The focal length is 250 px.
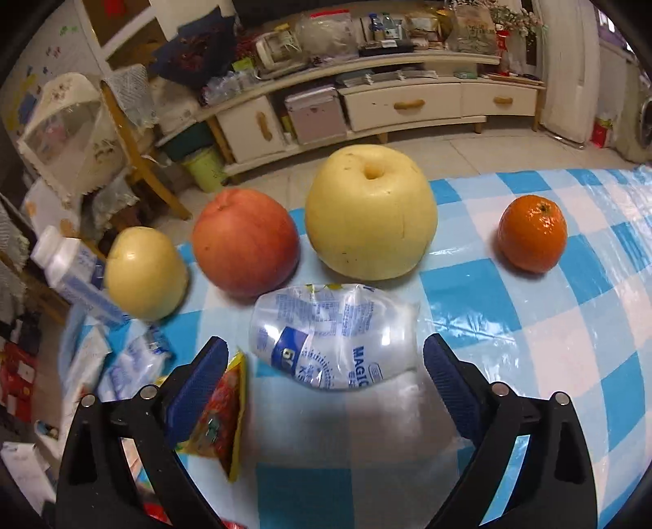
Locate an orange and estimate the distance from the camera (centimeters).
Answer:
(532, 232), 10.7 centimeters

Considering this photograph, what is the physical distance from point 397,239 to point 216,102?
43.38 inches

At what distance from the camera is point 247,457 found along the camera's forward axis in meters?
0.114

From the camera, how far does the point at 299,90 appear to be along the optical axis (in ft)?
2.844

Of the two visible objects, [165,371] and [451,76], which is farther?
[451,76]

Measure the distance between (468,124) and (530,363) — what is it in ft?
4.569

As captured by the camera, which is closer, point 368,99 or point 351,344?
point 351,344

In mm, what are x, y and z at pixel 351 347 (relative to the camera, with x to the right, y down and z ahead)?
(13, 41, 127)

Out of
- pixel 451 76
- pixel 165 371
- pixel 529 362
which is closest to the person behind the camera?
pixel 529 362

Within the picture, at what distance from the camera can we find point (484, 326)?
125mm

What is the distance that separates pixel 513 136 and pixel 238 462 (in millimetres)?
1593

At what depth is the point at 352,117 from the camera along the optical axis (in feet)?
3.059

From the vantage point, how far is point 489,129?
0.995 meters

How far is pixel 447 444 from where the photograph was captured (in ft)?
0.312

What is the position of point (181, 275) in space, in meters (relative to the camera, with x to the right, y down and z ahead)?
(-0.131, 0.006, 0.198)

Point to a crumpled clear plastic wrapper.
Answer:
[334,337]

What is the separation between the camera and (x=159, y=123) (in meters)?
0.914

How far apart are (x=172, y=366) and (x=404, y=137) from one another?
49.82 inches

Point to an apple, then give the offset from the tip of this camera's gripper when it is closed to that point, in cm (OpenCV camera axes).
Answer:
[245,242], offset (-5.1, -5.3, 1.7)

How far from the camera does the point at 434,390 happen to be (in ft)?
0.376
